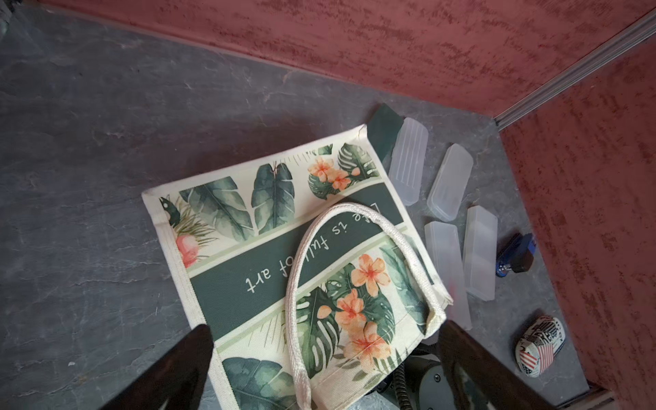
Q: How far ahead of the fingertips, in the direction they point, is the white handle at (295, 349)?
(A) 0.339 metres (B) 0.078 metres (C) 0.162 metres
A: B
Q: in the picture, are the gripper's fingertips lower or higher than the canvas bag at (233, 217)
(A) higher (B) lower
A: B
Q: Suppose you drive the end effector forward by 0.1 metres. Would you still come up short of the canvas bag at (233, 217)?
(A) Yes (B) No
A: A
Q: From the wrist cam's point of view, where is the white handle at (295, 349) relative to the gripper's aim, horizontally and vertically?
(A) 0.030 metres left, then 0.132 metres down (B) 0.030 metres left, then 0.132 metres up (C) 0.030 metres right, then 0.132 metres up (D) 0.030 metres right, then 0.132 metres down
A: A
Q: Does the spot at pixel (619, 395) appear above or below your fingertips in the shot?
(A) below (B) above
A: A
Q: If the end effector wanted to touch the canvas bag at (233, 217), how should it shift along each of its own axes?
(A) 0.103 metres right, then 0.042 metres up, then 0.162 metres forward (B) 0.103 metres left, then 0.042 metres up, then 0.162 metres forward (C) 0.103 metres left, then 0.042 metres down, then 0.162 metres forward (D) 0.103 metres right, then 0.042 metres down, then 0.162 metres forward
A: C
